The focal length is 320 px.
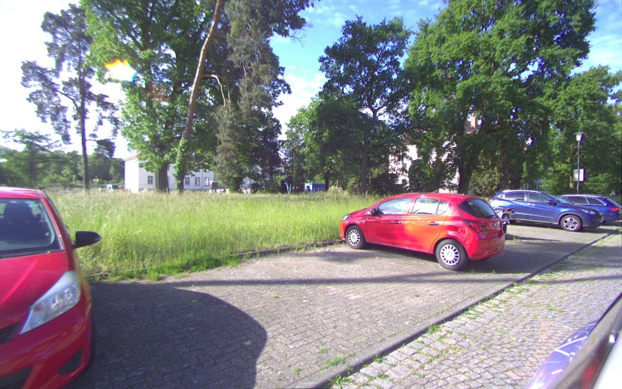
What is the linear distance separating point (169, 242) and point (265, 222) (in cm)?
278

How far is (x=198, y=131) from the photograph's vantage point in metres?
26.4

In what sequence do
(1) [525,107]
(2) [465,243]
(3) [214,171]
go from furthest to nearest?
(1) [525,107] > (3) [214,171] > (2) [465,243]

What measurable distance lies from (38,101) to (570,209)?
158 ft

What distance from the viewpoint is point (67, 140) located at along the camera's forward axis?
124 ft

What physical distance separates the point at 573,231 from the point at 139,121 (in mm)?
27902

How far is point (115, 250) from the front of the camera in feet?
19.8

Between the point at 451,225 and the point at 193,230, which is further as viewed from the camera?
the point at 193,230

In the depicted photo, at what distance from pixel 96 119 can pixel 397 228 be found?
140 ft

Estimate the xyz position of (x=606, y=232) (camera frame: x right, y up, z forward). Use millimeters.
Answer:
(11605, -1550, 12452)

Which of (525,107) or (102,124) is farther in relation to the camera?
(102,124)

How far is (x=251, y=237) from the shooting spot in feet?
26.0

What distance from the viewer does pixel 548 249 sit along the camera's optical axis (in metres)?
8.55

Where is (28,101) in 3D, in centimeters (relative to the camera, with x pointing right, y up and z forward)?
(-3079, 951, 3555)

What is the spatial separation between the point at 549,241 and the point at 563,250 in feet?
5.17

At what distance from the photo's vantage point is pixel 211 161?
26.3 m

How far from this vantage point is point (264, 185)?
2147 inches

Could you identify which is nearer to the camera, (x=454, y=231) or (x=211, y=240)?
(x=454, y=231)

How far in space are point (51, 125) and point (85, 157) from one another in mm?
5402

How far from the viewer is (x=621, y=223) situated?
16101mm

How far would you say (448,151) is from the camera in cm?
3520

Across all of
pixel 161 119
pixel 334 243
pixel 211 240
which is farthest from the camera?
pixel 161 119

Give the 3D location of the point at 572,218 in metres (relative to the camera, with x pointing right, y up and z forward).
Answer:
(10.75, -1.10, 12.99)
